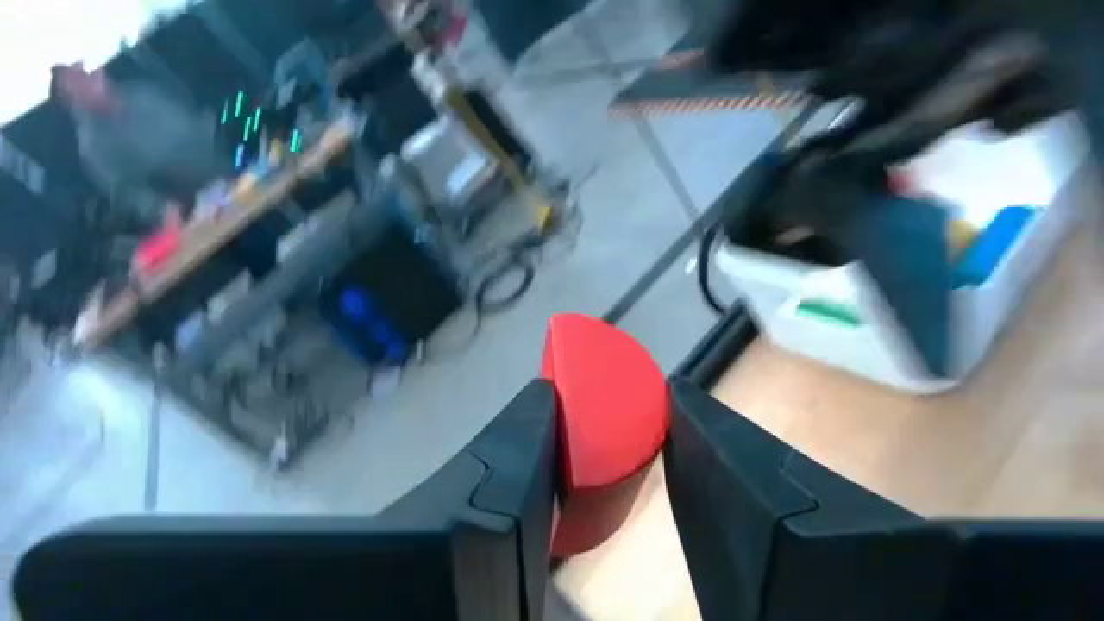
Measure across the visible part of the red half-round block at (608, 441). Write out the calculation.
Actual size ≈ 4.1 cm
Endpoints: (602, 321), (614, 531)
Apparent size = √((614 - 602)² + (531 - 321)²) = 210 px
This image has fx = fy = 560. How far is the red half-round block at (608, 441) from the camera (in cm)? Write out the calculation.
Depth = focal length · actual size / apparent size = 560 · 4.1 / 210 = 10.9 cm
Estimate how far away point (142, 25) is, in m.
2.849
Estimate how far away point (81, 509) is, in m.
2.846
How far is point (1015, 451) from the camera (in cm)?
26.7
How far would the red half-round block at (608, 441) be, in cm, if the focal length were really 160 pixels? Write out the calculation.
Depth = focal length · actual size / apparent size = 160 · 4.1 / 210 = 3.1 cm
